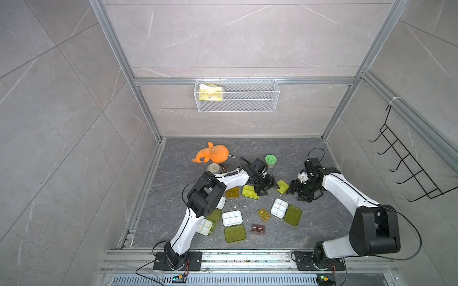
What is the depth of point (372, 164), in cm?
87.0
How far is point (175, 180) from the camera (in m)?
1.02
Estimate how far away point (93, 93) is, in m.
0.69
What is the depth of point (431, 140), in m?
0.57
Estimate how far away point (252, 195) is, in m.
0.94
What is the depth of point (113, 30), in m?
0.76
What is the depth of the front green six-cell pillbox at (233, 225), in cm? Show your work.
Endpoints: (224, 227), (242, 223)
Physical span ≈ 9.3 cm
Span in pixels = √((242 - 224)² + (227 - 223)²) = 18 px
Focal length ≈ 170 px
Distance from the camera = focal length × physical span / span in pixels = 170 × 9.3 / 18 = 87.8 cm
